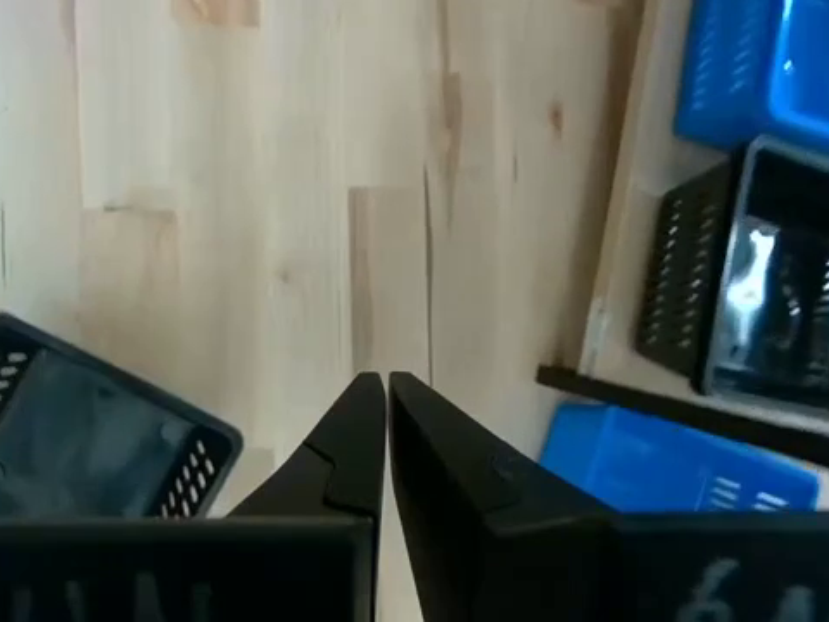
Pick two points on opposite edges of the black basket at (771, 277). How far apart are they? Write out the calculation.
Actual size: about 12.1 cm
Edges: (763, 400), (809, 154)
Apparent size = sqrt((809 - 763)^2 + (400 - 154)^2) = 250 px
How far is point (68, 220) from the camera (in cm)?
26.1
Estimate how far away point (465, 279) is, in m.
0.310
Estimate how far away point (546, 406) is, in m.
0.324
